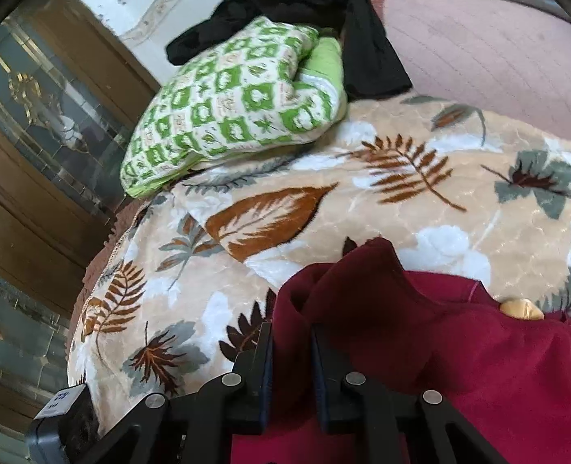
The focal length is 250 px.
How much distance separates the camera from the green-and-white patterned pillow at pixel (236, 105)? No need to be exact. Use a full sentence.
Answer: The distance from the camera to the green-and-white patterned pillow at pixel (236, 105) is 29 cm.
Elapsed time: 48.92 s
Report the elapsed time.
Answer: 48.92 s
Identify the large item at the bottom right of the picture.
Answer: It is a crumpled dark red piece of fabric that looks like a garment.
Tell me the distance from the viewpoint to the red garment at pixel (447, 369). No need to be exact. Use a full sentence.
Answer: The red garment at pixel (447, 369) lies at roughly 10 cm from the camera.
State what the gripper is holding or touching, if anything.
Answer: The dark red fabric
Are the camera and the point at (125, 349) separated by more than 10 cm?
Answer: Yes
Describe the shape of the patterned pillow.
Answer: It is roughly rectangular with rounded, puffy edges.
